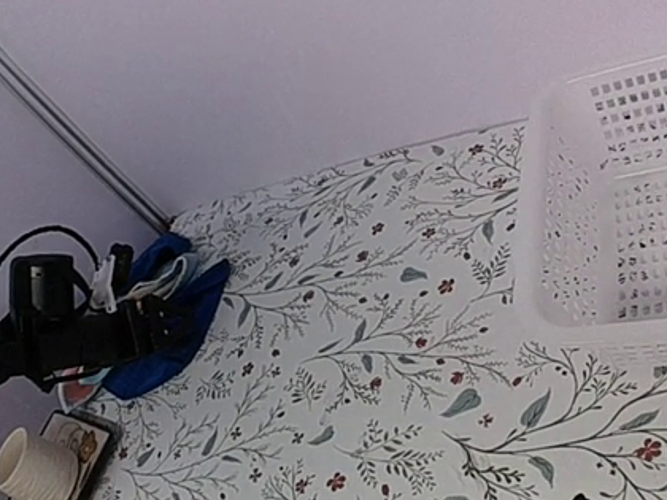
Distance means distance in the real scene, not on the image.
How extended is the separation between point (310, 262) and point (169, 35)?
1.188ft

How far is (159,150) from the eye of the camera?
87.1 cm

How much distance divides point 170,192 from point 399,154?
0.47 meters

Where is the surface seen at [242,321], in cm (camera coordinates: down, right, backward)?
(8.6, -11.0, -64.2)

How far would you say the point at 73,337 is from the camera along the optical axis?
516 millimetres

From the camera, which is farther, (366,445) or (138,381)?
(138,381)

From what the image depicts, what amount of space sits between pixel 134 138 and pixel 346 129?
394 millimetres

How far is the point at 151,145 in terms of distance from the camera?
0.87m

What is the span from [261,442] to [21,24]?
0.74m

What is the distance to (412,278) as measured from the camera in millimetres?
522

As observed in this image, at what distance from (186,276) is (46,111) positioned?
1.383 feet

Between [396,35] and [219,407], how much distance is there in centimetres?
45.0

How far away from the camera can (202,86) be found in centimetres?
72.8

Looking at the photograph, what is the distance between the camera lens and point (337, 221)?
0.67 metres

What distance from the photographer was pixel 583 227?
38.7 centimetres

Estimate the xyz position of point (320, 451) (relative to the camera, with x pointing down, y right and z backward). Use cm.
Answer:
(17.4, -1.2, -44.5)

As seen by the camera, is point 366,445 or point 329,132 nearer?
point 366,445

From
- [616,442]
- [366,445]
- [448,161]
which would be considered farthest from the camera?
[448,161]

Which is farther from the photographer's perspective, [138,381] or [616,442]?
[138,381]

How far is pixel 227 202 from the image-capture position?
898 mm

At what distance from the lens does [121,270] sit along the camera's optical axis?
61.3 cm

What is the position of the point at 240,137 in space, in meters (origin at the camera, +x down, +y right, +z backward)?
(-0.167, -0.137, -0.784)

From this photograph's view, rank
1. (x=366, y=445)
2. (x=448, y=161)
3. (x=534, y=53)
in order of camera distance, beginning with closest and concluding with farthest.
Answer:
(x=366, y=445) → (x=534, y=53) → (x=448, y=161)
